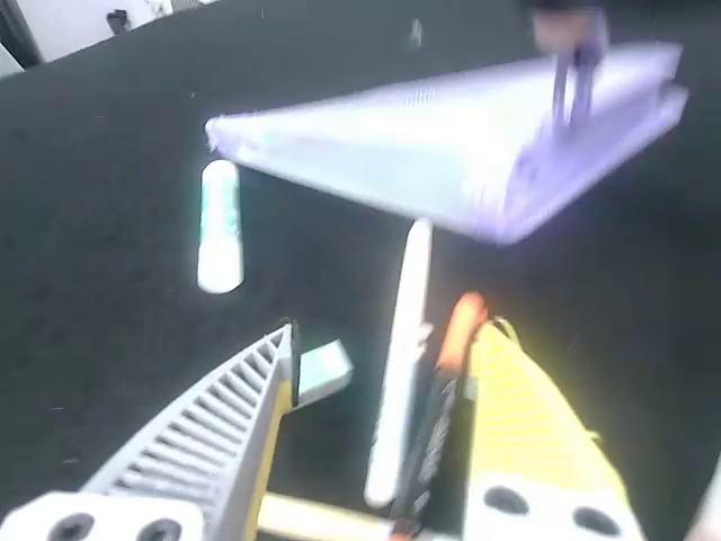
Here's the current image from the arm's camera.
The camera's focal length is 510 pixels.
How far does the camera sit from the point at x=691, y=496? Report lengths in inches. 7.9
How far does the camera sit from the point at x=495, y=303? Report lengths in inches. 10.5
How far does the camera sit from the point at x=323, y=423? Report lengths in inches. 8.9
